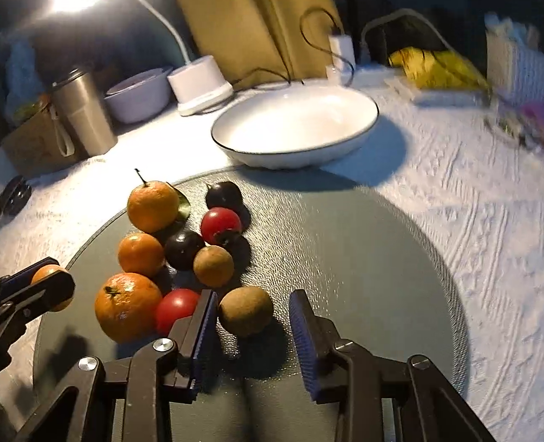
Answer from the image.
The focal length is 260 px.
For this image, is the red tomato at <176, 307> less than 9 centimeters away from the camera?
nope
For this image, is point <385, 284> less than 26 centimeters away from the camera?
yep
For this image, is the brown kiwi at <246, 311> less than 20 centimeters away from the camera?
yep
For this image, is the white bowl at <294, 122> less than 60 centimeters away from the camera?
yep
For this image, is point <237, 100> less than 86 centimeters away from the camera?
yep
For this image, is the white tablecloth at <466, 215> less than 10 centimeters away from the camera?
nope
